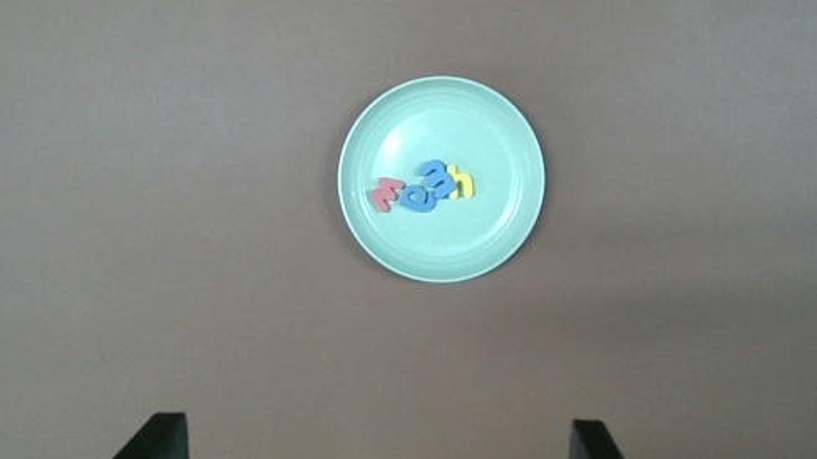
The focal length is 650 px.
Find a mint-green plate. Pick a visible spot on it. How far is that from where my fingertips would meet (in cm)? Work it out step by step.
Where the fingertips would meet: pixel (379, 452), depth ≈ 16.4 cm
Mint-green plate: pixel (451, 119), depth ≈ 64.3 cm
Forward = object depth - fingertip depth = 64.3 - 16.4 = 47.9 cm
Right of the fingertips ≈ 4.1 cm
Down from the fingertips ≈ -14.8 cm
Straight-line distance = √(forward² + right² + down²) = √(47.9² + 4.1² + (-14.8)²) = 50.3 cm
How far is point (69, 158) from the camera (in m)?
0.654
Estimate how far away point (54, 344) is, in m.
0.670
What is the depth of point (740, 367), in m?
0.671
